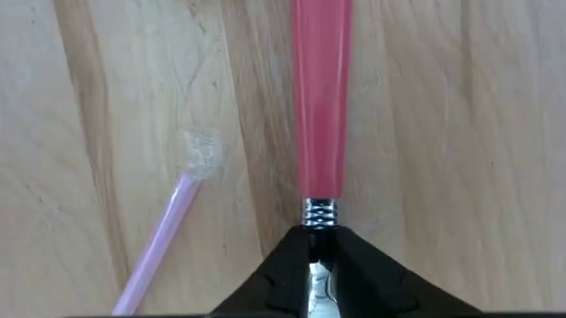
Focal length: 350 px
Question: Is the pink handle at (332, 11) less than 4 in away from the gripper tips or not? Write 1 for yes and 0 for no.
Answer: 1

